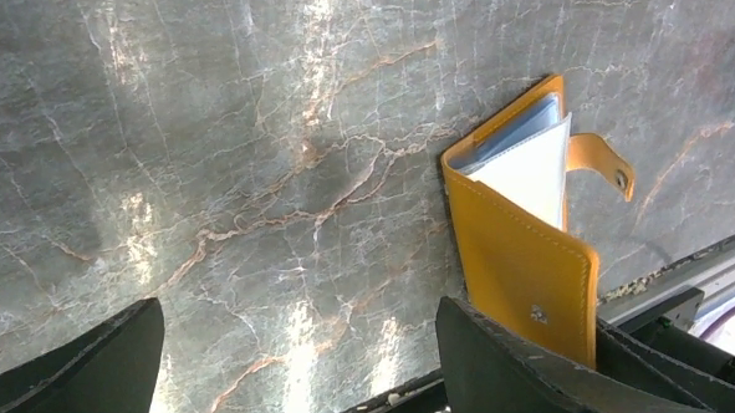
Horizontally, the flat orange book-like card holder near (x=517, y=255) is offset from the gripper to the right.
